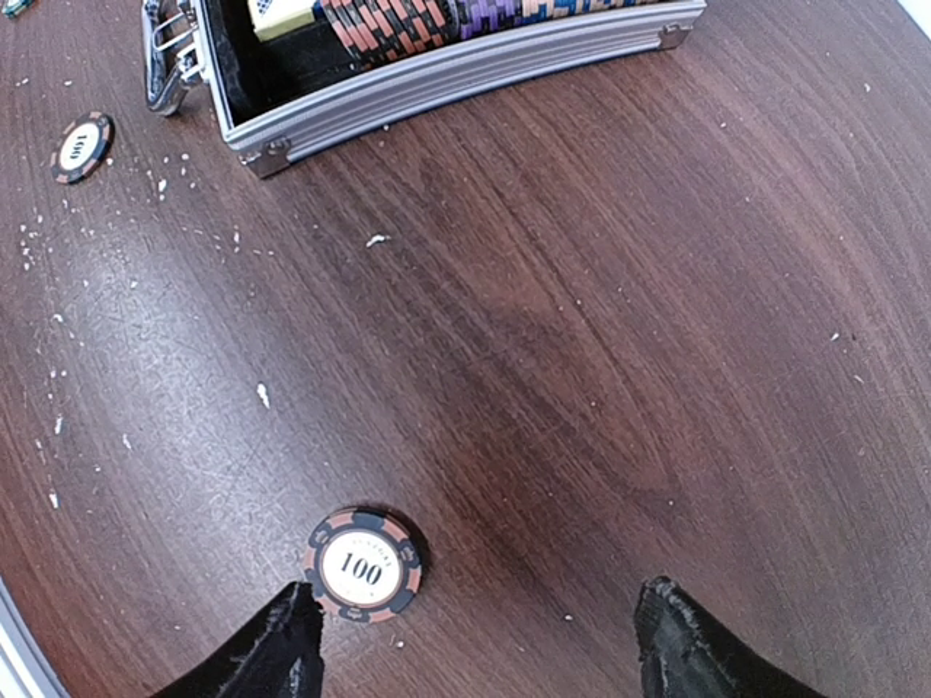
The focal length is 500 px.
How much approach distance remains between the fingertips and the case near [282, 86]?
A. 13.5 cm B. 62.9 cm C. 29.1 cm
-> A. 13.5 cm
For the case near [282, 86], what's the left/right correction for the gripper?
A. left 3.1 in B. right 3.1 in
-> A. left 3.1 in
